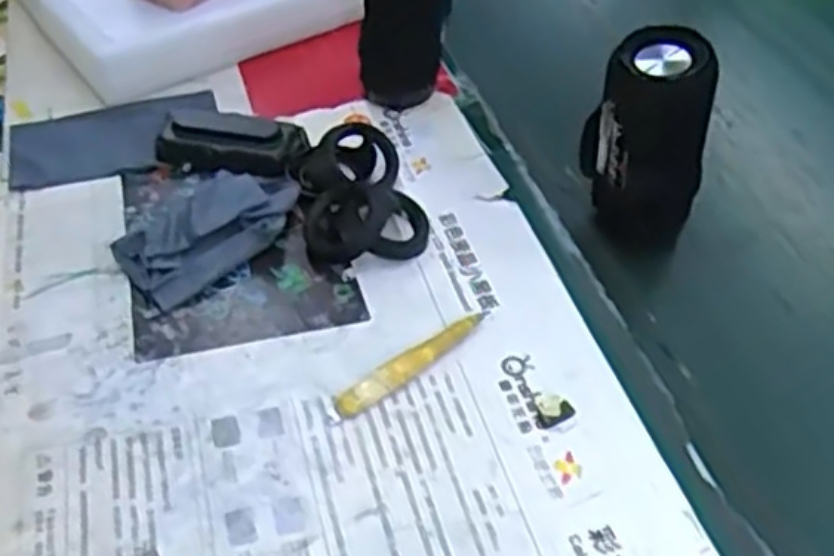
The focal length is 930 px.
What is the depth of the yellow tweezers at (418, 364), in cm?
55.3
